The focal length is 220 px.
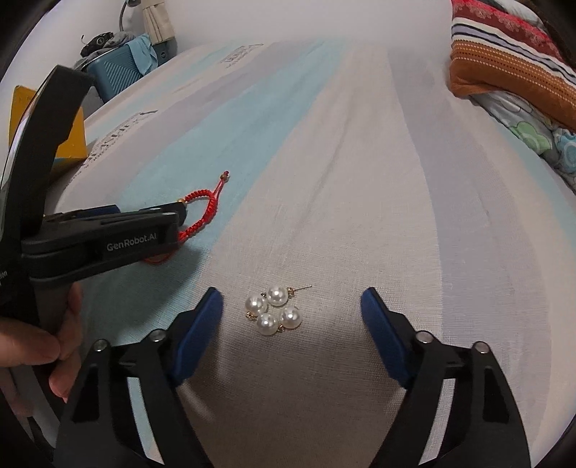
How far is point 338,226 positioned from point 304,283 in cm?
4.7

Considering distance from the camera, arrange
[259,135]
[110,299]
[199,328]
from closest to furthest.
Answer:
1. [199,328]
2. [110,299]
3. [259,135]

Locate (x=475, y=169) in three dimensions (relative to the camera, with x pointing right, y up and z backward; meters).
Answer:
(0.224, 0.082, -0.197)

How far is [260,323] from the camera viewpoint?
107 mm

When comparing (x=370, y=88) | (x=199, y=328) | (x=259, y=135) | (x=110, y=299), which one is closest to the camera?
(x=199, y=328)

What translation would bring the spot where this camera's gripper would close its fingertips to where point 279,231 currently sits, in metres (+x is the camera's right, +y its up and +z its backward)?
(-0.011, 0.039, -0.016)

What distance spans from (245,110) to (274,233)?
9.12 inches

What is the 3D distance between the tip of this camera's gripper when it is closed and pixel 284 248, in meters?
0.030

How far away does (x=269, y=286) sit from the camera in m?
0.122

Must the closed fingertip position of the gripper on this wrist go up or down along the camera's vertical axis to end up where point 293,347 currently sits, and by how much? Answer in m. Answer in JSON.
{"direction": "down", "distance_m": 0.021}

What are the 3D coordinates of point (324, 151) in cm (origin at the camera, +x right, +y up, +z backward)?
(3.0, 8.2, -20.5)

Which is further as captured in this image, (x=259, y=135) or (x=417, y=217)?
(x=259, y=135)

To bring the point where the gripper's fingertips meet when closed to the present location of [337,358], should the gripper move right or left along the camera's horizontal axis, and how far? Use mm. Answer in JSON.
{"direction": "right", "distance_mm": 21}

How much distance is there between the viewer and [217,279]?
0.413 feet

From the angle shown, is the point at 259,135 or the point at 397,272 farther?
the point at 259,135

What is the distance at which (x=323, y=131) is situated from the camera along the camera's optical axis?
232 millimetres

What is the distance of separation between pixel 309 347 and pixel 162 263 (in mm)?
109

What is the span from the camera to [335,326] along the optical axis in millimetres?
108

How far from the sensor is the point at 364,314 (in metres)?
0.105

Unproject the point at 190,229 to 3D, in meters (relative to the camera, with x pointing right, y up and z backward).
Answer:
(-0.072, 0.004, -0.144)

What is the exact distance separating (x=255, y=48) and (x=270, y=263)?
859mm

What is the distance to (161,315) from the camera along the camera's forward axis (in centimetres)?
11.2

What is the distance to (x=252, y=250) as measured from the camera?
13.7 centimetres

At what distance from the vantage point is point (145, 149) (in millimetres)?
239

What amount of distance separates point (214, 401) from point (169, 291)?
0.237ft

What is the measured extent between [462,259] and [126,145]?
1.467 feet

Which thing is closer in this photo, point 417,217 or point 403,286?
point 403,286
